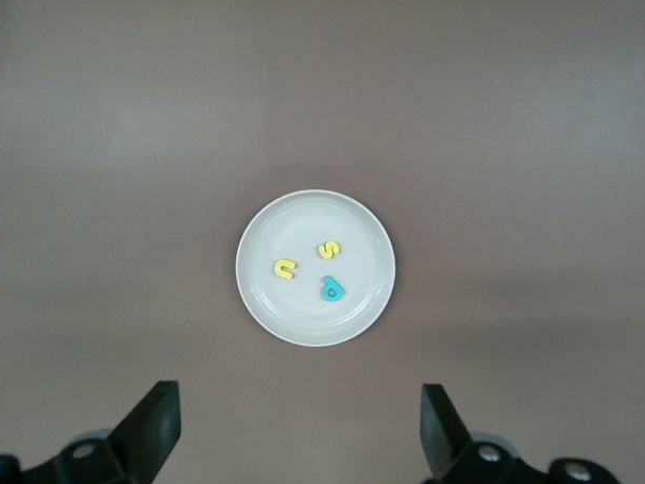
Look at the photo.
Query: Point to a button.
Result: I don't see a button.
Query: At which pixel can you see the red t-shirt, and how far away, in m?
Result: This photo doesn't show any red t-shirt.
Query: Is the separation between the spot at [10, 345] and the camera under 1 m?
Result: Yes
